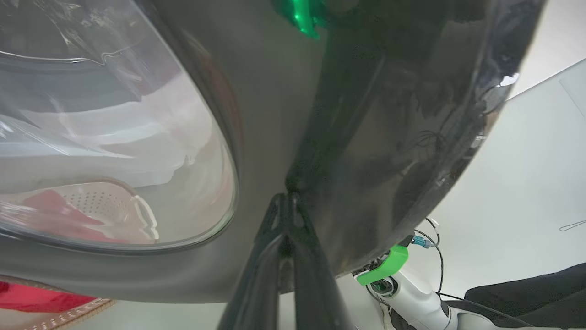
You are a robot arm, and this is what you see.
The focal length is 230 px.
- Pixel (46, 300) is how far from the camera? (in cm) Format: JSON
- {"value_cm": 32.9}
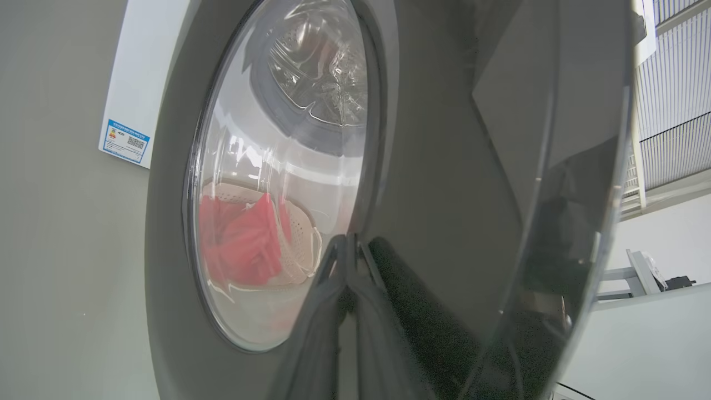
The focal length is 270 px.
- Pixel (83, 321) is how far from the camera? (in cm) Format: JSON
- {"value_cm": 42.0}
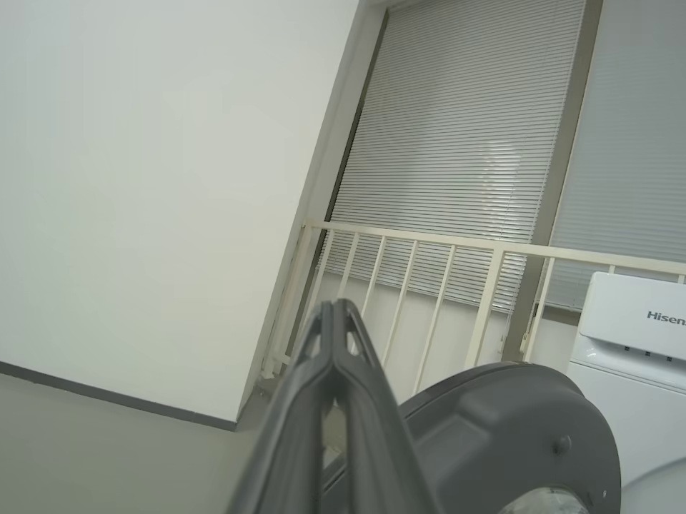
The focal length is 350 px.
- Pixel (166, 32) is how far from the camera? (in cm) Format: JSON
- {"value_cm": 114.3}
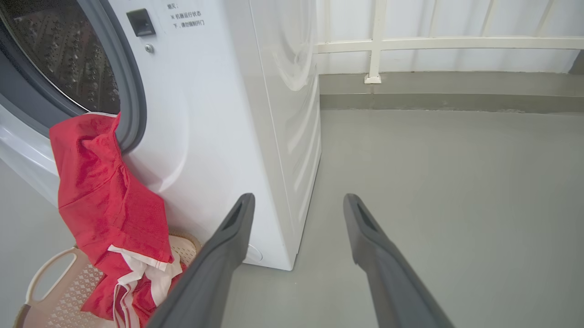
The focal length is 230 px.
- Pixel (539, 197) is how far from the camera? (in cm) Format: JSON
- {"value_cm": 48.4}
